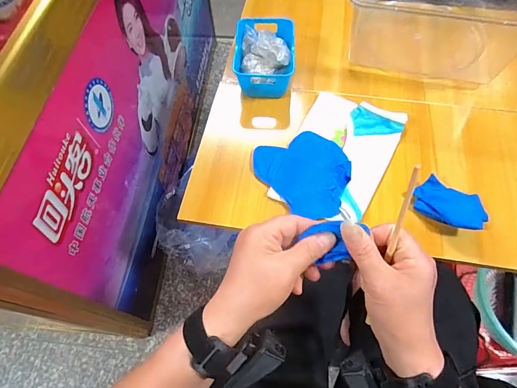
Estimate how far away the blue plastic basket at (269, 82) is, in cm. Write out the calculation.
Edges: (263, 17), (263, 98)
True size ≈ 15.0 cm
Size in the image = 98 − 17 = 81 px
Focal length ≈ 340 px
Distance = focal length × true size ÷ size in the image = 340 × 15.0 ÷ 81 = 63.0 cm
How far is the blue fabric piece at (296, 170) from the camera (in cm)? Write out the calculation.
Edges: (253, 172), (351, 172)
True size ≈ 15.8 cm
Size in the image = 351 − 253 = 98 px
Distance = focal length × true size ÷ size in the image = 340 × 15.8 ÷ 98 = 54.8 cm
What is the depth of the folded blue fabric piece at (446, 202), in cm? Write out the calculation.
Edges: (415, 188), (487, 222)
True size ≈ 12.0 cm
Size in the image = √((487 − 415)² + (222 − 188)²) = 80 px
Distance = focal length × true size ÷ size in the image = 340 × 12.0 ÷ 80 = 51.0 cm
